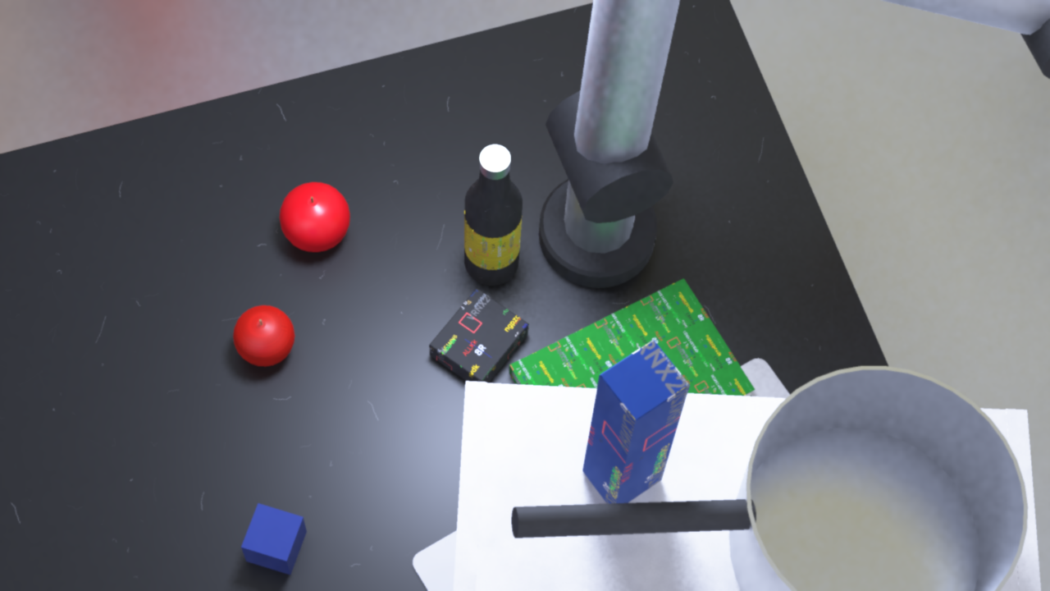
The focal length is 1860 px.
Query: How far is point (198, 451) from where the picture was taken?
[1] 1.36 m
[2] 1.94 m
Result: [2]
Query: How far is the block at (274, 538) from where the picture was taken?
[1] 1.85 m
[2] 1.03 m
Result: [1]
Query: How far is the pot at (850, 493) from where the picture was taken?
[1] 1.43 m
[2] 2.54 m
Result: [1]
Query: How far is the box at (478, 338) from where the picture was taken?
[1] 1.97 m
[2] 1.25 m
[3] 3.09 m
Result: [1]
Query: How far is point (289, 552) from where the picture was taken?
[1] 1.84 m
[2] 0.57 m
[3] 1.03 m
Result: [1]
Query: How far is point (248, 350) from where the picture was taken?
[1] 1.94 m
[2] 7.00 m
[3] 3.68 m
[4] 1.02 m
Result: [1]
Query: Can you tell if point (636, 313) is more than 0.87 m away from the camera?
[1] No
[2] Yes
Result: [2]
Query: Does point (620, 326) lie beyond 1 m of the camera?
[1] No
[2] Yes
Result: [2]
